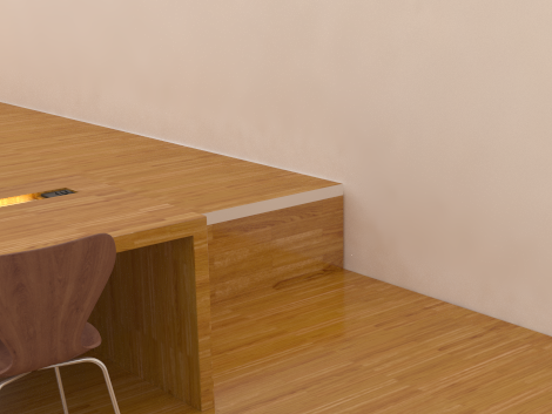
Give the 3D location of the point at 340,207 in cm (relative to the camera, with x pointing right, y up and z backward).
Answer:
(27, 0, -439)

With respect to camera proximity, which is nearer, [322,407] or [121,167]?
[322,407]

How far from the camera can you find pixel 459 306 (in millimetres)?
3975

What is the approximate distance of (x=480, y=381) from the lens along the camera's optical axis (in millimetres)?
3290

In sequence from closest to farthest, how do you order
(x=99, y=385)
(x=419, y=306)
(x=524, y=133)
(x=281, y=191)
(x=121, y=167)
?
(x=99, y=385)
(x=524, y=133)
(x=419, y=306)
(x=281, y=191)
(x=121, y=167)

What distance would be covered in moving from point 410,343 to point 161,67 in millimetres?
2323

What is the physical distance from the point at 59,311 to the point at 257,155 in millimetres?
2442

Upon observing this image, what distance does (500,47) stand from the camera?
3.64 metres

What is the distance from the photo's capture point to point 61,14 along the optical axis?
6034 mm

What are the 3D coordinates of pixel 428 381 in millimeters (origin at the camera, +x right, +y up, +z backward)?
(486, -559, -3299)

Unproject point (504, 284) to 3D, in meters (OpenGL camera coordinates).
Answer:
(0.84, -0.28, -3.80)

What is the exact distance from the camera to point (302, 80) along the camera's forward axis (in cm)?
449

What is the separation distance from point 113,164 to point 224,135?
55cm

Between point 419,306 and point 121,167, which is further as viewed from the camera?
point 121,167

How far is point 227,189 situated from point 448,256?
3.15 feet

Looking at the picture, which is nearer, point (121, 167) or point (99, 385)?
point (99, 385)

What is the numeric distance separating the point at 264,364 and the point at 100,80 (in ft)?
9.25

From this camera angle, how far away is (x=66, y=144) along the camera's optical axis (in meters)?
5.36

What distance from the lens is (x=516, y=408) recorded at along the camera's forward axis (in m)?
3.09

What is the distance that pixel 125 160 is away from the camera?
4952mm

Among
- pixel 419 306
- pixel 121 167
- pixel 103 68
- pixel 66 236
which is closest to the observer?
pixel 66 236

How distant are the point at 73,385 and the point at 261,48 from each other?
76.4 inches

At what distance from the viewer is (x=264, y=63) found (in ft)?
15.3
